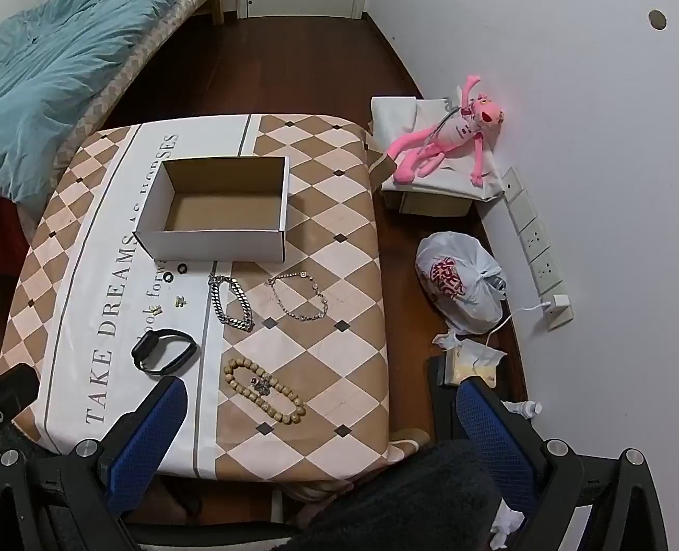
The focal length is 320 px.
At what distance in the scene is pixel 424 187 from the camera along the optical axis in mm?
837

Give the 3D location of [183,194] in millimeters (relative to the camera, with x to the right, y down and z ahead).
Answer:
(-229, -121, 426)

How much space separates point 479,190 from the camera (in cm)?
86.6

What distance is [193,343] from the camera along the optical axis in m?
0.330

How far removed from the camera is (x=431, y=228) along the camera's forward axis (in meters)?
1.011

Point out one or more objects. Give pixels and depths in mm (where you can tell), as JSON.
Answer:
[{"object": "open cardboard box", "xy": [215, 211], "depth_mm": 421}, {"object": "thinner link bracelet", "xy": [299, 297]}, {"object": "small table", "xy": [340, 224], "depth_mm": 437}, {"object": "black smart band", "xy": [164, 350]}, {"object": "heavy silver chain", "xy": [233, 303]}, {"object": "wooden bead bracelet", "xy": [265, 397]}]

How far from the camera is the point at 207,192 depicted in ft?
1.417

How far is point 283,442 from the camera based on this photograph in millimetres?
306

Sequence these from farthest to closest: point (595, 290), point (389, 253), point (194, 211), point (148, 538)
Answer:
point (389, 253)
point (595, 290)
point (194, 211)
point (148, 538)

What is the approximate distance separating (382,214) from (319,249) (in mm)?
638

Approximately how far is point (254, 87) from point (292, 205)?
3.953 ft

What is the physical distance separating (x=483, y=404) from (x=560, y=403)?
0.754 meters

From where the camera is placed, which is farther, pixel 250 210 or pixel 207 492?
pixel 207 492

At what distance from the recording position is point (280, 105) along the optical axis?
124.4 cm

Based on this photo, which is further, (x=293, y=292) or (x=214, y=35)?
(x=214, y=35)

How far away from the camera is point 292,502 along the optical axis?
570mm

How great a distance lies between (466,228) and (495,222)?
0.125 meters

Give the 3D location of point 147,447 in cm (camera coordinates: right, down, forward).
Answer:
(-5.4, 4.9, 7.0)
